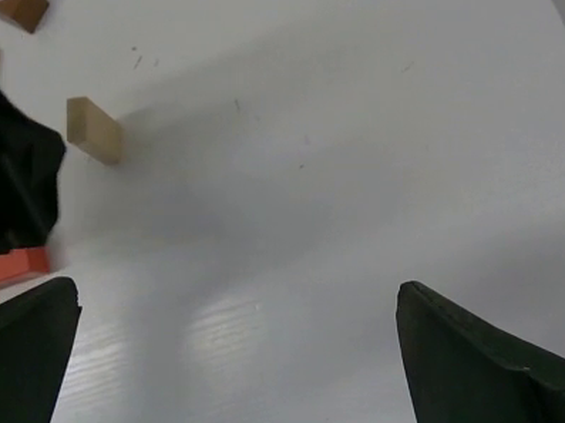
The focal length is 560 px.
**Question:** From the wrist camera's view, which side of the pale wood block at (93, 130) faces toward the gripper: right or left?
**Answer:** right

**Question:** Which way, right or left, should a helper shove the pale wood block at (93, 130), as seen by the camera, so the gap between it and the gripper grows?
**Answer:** left

